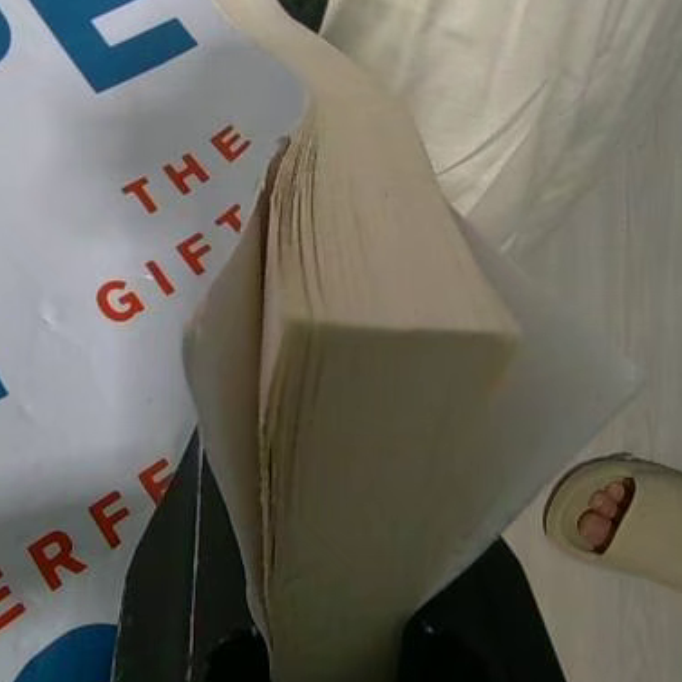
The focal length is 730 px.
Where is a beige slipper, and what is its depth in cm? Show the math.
Pixel: (664, 539)
Edges: (640, 575), (675, 470)
Size in pixels = √((675 - 640)² + (575 - 470)²) = 111 px
Real size ≈ 10.4 cm
Distance = focal length · real size / size in pixels = 730 · 10.4 / 111 = 68.4 cm
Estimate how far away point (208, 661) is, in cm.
5.9
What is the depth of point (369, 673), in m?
0.066
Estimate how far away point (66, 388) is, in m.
0.111
